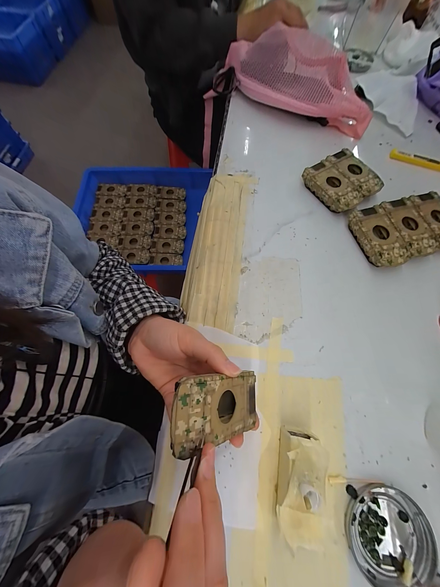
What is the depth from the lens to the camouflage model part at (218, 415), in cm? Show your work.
Edge pixels: (191, 376), (191, 457)
Real size parallel to the image plane ≈ 6.6 cm
Size in the image = 457 − 376 = 81 px
Focal length ≈ 210 px
Depth = focal length × real size / size in the image = 210 × 6.6 / 81 = 17.1 cm
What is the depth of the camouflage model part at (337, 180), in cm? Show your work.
Edge pixels: (317, 198), (366, 165)
Real size parallel to the image plane ≈ 9.9 cm
Size in the image = √((366 − 317)² + (198 − 165)²) = 59 px
Depth = focal length × real size / size in the image = 210 × 9.9 / 59 = 35.2 cm
